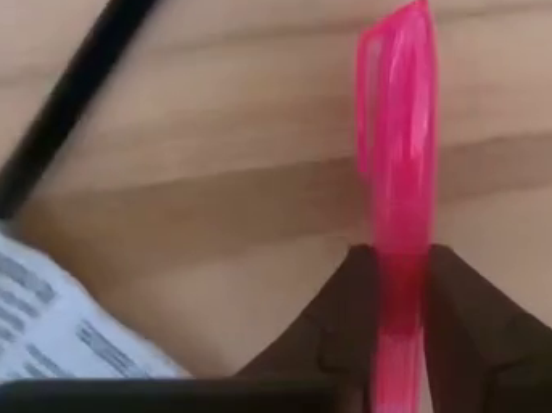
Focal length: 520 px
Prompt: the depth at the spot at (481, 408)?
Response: From the lens, the spot at (481, 408) is about 2.5 in away.

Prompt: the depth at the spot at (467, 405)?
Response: From the lens, the spot at (467, 405) is about 2.7 in away.

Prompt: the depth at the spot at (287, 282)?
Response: From the lens, the spot at (287, 282) is about 4.8 in away.

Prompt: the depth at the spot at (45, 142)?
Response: From the lens, the spot at (45, 142) is about 4.4 in away.

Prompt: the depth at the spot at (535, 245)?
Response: From the lens, the spot at (535, 245) is about 4.7 in away.

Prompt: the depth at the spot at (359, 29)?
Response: From the lens, the spot at (359, 29) is about 4.3 in away.

